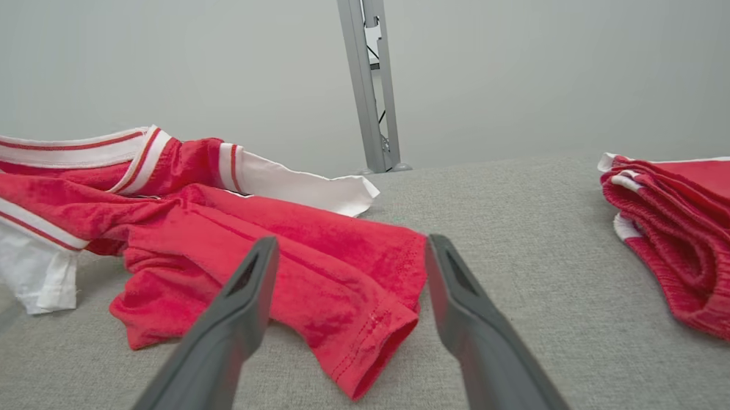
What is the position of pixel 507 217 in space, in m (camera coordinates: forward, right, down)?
(0.287, 0.110, 0.010)

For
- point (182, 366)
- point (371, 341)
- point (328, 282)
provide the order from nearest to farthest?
point (182, 366), point (371, 341), point (328, 282)

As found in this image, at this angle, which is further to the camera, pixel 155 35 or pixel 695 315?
pixel 155 35

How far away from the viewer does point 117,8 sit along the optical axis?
0.593m

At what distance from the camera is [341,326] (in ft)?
0.603

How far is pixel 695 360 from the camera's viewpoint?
0.168 metres

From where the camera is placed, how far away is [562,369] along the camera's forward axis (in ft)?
0.566

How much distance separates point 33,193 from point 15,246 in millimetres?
42

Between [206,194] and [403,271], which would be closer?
[403,271]

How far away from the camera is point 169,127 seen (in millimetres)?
696

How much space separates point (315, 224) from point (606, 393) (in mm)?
169

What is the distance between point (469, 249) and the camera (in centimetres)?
25.8

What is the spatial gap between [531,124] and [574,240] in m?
0.463

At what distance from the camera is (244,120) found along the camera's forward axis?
681mm

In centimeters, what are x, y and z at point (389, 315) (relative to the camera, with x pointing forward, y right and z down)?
(16.8, 1.1, 5.1)

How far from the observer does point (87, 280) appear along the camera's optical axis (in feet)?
0.965

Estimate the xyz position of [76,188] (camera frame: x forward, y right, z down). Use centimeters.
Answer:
(25.6, -21.5, -1.2)

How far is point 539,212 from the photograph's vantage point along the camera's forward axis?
0.288 m

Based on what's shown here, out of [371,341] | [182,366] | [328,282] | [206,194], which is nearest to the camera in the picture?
[182,366]

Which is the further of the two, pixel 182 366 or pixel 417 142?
pixel 417 142

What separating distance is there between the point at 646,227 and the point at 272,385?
0.778ft

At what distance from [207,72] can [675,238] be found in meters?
0.680

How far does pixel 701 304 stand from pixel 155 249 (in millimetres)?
312
